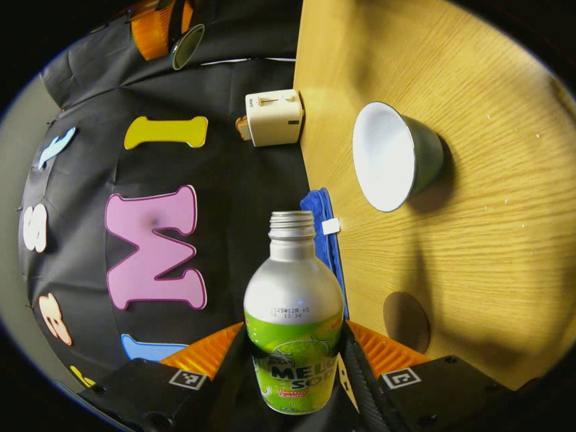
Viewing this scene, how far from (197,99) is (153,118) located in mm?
165

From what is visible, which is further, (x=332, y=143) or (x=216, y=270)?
(x=216, y=270)

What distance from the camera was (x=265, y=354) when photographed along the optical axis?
95 millimetres

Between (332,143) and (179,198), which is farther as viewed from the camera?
(179,198)

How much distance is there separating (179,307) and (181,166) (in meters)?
0.43

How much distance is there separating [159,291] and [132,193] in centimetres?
31.2

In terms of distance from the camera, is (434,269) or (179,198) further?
(179,198)

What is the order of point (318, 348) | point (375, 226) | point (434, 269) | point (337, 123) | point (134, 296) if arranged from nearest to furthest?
point (318, 348) → point (434, 269) → point (375, 226) → point (337, 123) → point (134, 296)

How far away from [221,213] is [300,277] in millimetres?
466

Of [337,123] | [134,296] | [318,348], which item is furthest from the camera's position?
[134,296]

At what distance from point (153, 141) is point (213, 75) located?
31.0cm

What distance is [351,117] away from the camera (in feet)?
0.88

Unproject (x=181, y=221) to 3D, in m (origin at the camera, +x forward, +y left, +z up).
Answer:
(0.495, 0.270, -0.013)

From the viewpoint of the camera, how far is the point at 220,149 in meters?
0.57

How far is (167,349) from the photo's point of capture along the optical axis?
15.00 inches

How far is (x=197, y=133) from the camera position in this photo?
0.56m

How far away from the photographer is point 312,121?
0.46 meters

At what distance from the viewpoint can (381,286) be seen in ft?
0.83

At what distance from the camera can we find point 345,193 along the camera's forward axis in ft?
1.15

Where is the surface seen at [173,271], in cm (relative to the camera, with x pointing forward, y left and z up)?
(45.9, 28.7, -15.2)

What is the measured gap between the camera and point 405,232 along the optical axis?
0.20m

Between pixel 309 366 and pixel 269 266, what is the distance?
0.07 meters

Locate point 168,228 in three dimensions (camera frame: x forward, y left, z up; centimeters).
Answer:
(48.1, 30.4, -3.3)
